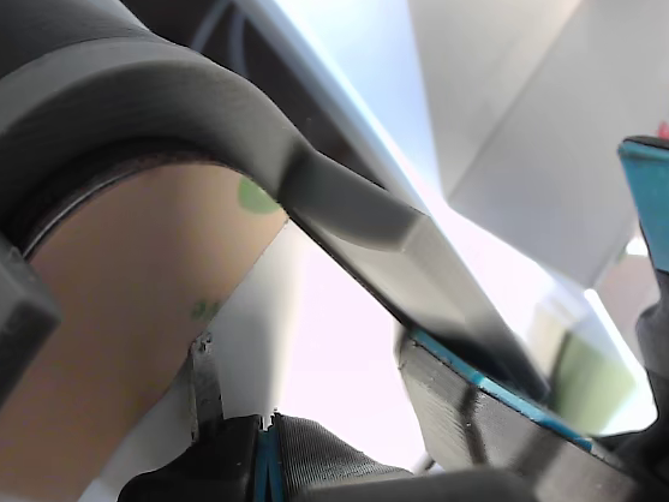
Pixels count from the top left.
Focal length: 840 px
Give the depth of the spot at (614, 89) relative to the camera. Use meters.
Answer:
About 0.316 m.
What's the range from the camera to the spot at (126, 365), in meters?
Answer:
About 0.102 m.
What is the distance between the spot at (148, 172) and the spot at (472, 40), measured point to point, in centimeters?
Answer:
About 23.1 cm.
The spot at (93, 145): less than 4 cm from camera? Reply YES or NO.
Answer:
NO.
